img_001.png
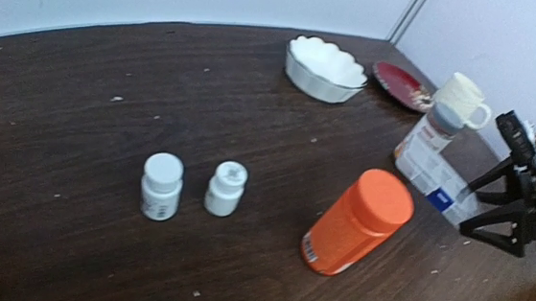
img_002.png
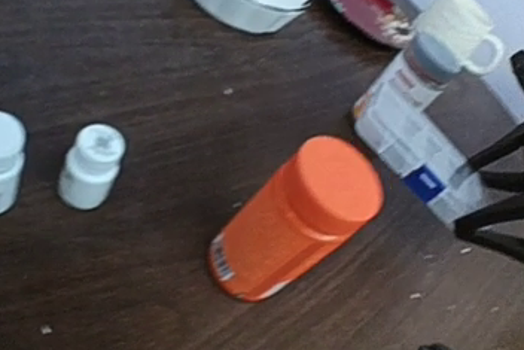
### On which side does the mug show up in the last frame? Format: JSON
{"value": "right"}

